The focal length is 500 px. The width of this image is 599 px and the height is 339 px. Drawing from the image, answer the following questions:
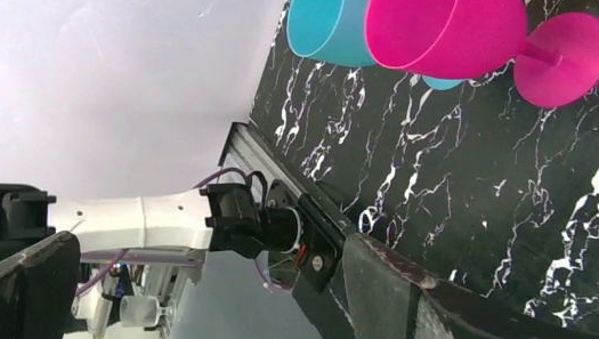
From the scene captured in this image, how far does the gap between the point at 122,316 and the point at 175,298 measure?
0.12 metres

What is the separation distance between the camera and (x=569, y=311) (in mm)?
393

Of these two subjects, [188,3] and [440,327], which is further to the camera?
[188,3]

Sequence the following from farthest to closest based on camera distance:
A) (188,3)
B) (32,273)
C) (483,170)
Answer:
(188,3)
(483,170)
(32,273)

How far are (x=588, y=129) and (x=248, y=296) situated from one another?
563 millimetres

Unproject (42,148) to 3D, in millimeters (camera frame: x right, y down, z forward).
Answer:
(-429, -35, 779)

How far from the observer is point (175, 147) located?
0.89 metres

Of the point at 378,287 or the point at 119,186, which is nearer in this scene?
the point at 378,287

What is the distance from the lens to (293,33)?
46.0 cm

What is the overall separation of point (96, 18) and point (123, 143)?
21.6 cm

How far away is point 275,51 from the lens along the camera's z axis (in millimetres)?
832

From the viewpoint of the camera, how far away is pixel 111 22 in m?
0.74

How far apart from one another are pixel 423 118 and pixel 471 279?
171 mm

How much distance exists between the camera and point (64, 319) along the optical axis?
0.13m

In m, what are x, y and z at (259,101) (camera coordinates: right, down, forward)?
(-0.072, -0.118, 0.859)

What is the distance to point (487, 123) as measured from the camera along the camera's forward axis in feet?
1.56

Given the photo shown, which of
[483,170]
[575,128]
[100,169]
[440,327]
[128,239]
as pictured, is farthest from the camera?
[100,169]

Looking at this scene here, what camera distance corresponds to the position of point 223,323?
34.50 inches

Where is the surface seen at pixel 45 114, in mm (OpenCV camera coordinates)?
(-412, -90, 757)

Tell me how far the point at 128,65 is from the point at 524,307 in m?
0.65

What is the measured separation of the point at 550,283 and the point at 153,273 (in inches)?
36.89

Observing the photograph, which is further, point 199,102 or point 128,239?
point 199,102

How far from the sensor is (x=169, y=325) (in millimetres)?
1109
